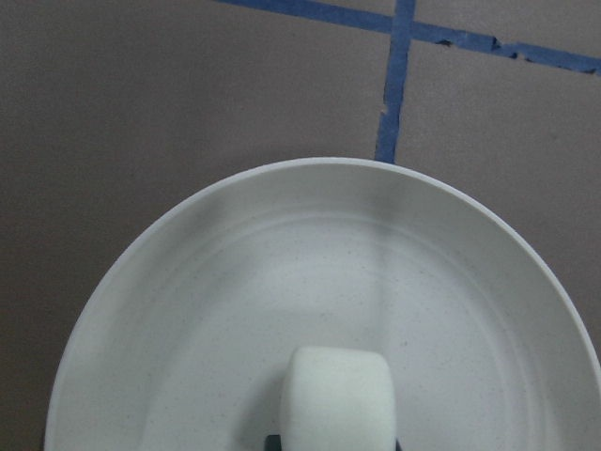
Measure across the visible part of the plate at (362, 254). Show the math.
Actual size ≈ 18.0 cm
Edges: (86, 304), (572, 304)
Size in pixels = 572 − 86 = 486 px
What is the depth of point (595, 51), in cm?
22.1
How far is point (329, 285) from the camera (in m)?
0.186
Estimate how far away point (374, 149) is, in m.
0.203
